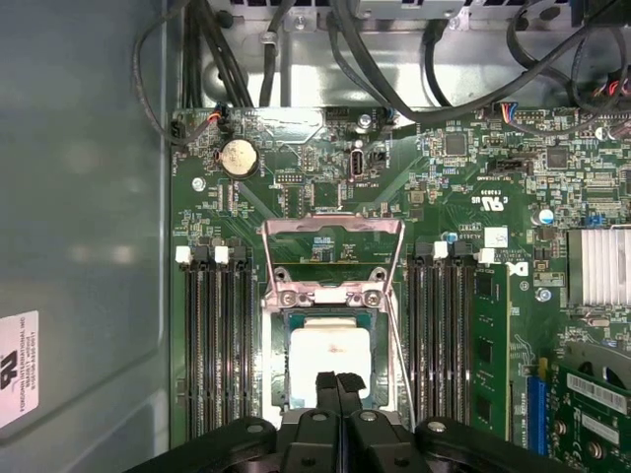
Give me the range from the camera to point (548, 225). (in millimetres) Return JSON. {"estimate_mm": 221}
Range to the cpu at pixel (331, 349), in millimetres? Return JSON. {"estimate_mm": 211}
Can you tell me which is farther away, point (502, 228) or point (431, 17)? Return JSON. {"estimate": "point (502, 228)"}
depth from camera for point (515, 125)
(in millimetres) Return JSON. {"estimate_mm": 205}
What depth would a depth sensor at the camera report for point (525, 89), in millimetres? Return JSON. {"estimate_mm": 234}
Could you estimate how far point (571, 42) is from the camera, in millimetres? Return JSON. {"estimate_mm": 201}
